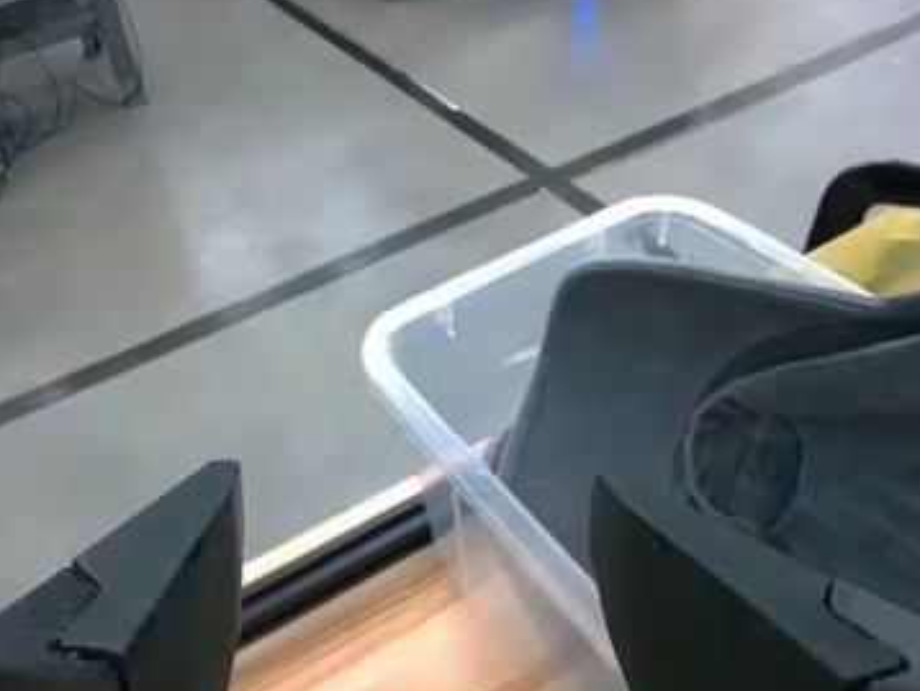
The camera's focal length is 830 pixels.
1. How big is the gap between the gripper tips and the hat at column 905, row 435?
10.2 in.
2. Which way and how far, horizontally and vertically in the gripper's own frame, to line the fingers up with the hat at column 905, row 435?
Right: 7.1 in, down: 2.6 in.
